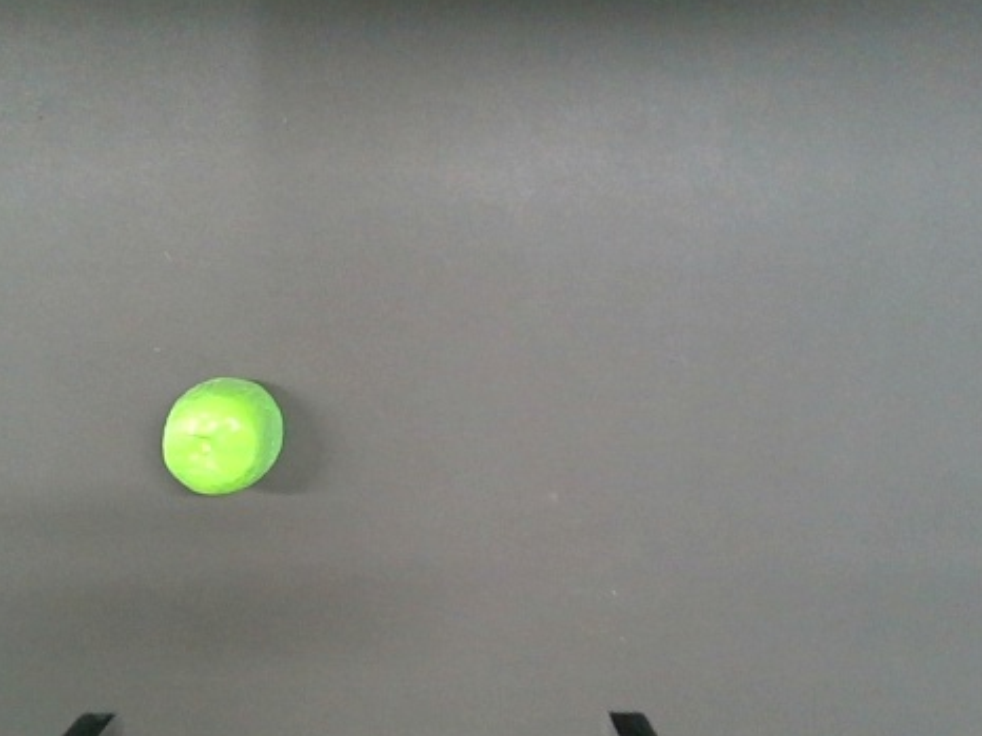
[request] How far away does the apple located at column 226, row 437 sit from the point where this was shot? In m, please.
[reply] 0.502 m
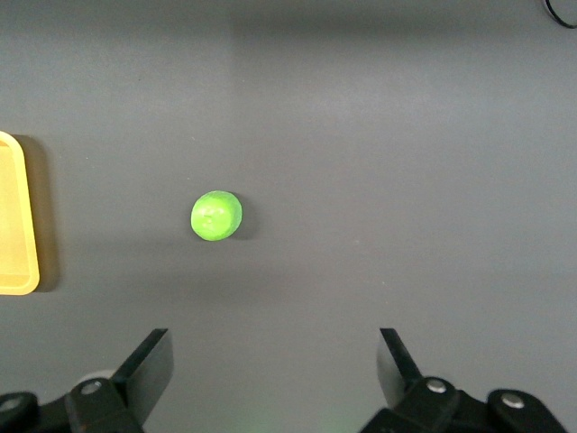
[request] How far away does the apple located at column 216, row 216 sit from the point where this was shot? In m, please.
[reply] 0.503 m
